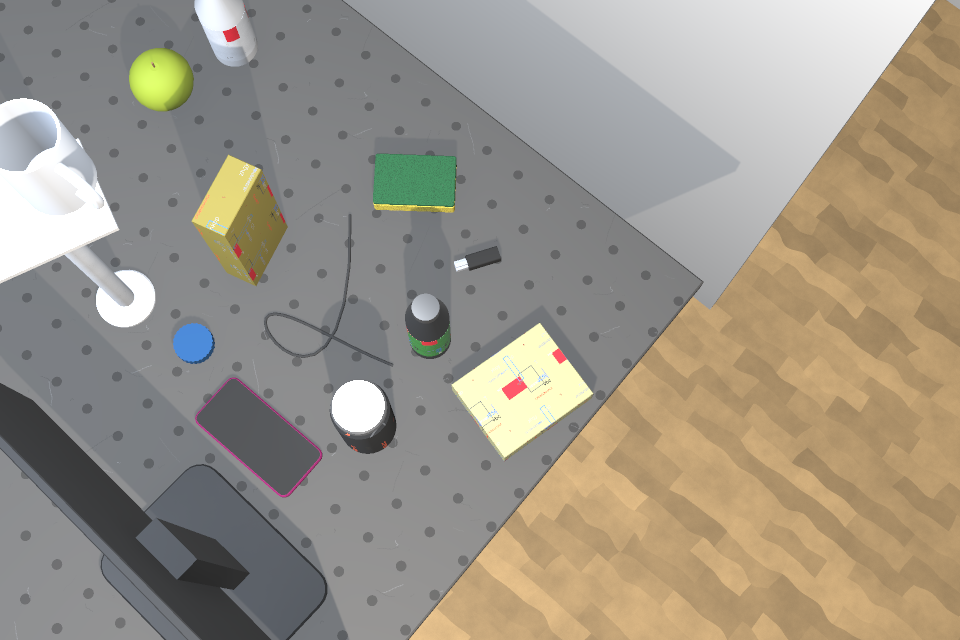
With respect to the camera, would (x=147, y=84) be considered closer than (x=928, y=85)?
Yes

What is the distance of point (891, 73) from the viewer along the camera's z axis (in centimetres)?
251.4

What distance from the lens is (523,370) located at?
1410 mm

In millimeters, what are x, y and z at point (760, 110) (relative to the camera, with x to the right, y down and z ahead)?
(374, -280, 1635)

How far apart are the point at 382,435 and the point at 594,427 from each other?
41.14 inches

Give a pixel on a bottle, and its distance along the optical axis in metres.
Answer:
[428,326], 1.329 metres

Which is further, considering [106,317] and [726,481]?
[726,481]

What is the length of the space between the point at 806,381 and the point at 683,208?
19.64 inches

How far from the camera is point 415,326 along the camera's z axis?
4.383 ft

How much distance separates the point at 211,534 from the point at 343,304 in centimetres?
30.6

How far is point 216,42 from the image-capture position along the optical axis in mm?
1480

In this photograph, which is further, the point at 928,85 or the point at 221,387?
the point at 928,85

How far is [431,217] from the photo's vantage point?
4.890ft

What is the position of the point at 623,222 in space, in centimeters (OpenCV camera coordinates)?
(17.4, -11.9, 149.0)

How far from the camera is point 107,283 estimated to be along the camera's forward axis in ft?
4.474

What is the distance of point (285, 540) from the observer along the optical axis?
1384 millimetres

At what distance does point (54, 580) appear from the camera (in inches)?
54.39

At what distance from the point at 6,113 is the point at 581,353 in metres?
0.689
